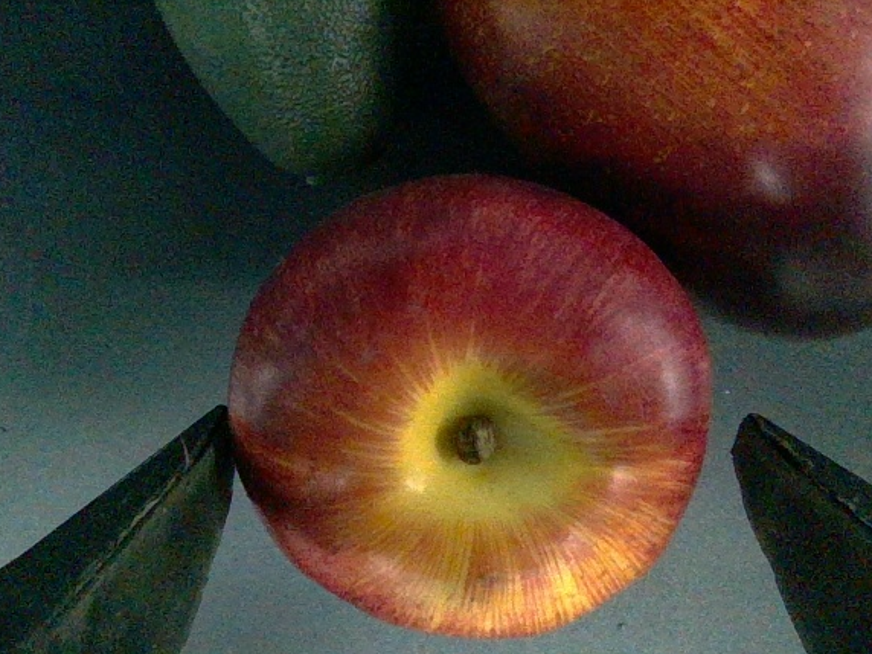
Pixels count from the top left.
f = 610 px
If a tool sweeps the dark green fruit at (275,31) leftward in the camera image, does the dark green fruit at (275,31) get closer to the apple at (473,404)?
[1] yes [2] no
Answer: [2] no
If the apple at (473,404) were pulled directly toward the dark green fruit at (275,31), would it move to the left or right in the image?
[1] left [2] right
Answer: [1] left
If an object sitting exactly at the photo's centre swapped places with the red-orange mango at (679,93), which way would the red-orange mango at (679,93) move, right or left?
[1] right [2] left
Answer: [2] left
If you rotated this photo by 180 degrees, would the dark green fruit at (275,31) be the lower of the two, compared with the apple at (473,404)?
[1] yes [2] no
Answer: [1] yes
